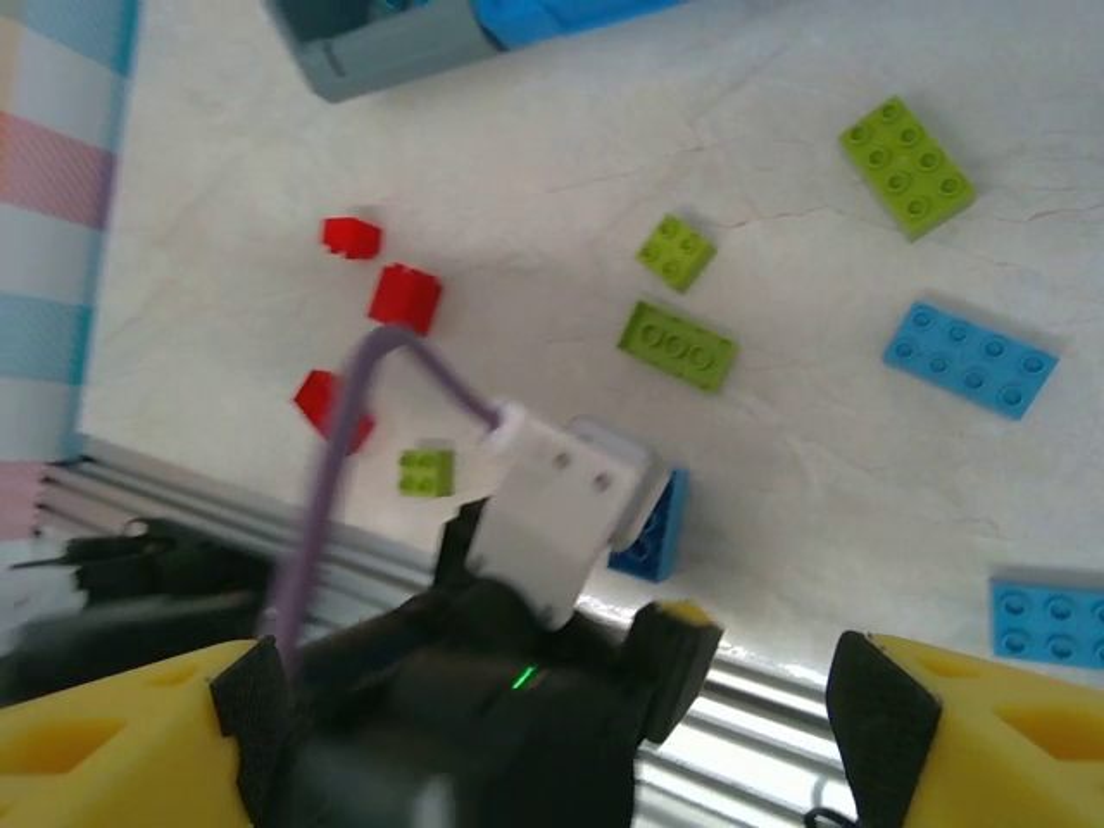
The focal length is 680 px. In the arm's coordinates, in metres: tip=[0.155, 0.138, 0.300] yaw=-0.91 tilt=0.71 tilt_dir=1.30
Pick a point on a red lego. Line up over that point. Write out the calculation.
Red lego: at (407, 294)
Going straight down, the gripper lands at: (809, 527)
Gap right in the picture ≈ -0.244 m
Gap up in the picture ≈ 0.152 m
Picture right, in the arm's axes = (cos(yaw), sin(yaw)) = (cos(-0.91), sin(-0.91)) = (0.614, -0.790)
Picture up, in the arm's axes = (-sin(yaw), cos(yaw)) = (0.790, 0.614)
Move = gap right · picture right + gap up · picture up = -0.244 · (0.614, -0.790) + 0.152 · (0.790, 0.614) = (-0.030, 0.286) m
Goal = tip + move = (0.155, 0.138) + (-0.030, 0.286) = (0.125, 0.424) m
Length of the move = √((-0.030)² + 0.286²) = 0.288 m
Lined up already (within 0.02 m)? 0.288 ≥ 0.02, so no
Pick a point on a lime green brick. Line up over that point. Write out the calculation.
Lime green brick: at (906, 168)
Going straight down, the gripper lands at: (809, 527)
Gap right in the picture ≈ 0.054 m
Gap up in the picture ≈ 0.173 m
Picture right, in the arm's axes = (cos(yaw), sin(yaw)) = (cos(-0.91), sin(-0.91)) = (0.614, -0.790)
Picture up, in the arm's axes = (-sin(yaw), cos(yaw)) = (0.790, 0.614)
Move = gap right · picture right + gap up · picture up = 0.054 · (0.614, -0.790) + 0.173 · (0.790, 0.614) = (0.170, 0.064) m
Goal = tip + move = (0.155, 0.138) + (0.170, 0.064) = (0.325, 0.202) m
Length of the move = √(0.170² + 0.064²) = 0.182 m
Lined up already (within 0.02 m)? 0.182 ≥ 0.02, so no
